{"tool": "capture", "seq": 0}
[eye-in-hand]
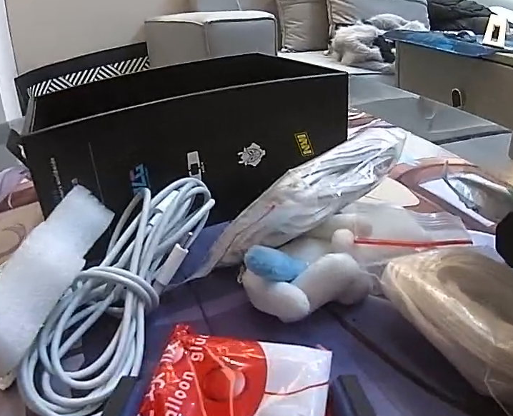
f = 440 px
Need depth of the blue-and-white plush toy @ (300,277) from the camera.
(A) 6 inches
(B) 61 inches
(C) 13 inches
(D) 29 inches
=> (A)
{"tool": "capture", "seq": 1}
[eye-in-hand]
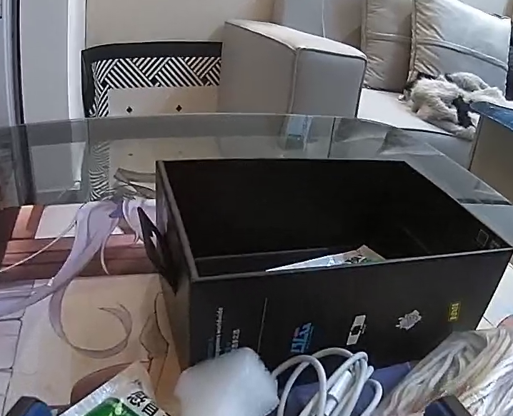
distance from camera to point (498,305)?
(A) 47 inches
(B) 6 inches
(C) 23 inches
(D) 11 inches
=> (D)
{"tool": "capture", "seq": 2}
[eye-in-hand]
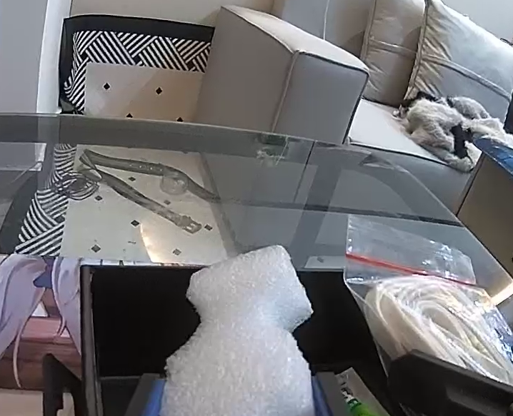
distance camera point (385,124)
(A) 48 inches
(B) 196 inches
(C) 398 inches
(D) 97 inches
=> (A)
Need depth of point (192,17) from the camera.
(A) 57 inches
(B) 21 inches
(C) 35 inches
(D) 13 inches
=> (A)
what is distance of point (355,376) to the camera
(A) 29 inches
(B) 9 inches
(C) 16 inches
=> (B)
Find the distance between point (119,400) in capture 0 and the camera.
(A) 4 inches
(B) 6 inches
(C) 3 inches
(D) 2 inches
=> (A)
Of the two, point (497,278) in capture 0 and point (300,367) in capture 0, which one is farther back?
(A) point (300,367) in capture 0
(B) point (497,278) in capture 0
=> (B)
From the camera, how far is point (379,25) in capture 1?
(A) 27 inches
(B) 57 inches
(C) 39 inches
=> (B)
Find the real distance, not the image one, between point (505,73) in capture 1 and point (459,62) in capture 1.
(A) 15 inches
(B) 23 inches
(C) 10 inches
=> (C)
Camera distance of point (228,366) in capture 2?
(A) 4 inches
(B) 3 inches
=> (A)
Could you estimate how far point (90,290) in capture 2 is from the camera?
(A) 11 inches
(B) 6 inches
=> (B)
